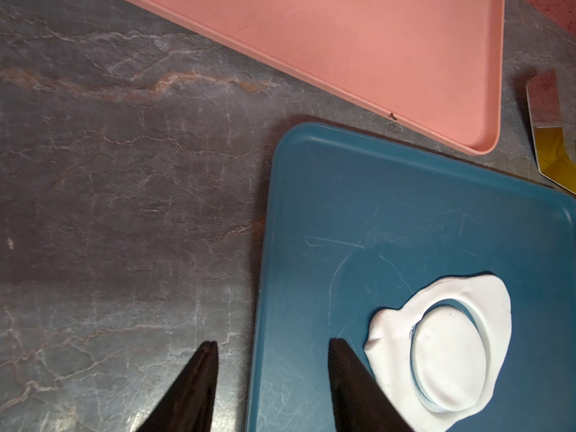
1. How far left or right should I steer the arm to line up with the blue tray at <385, 216>, in mm?
right by 94 mm
2. What depth would a depth sensor at the camera report for the blue tray at <385, 216>, in mm?
203 mm
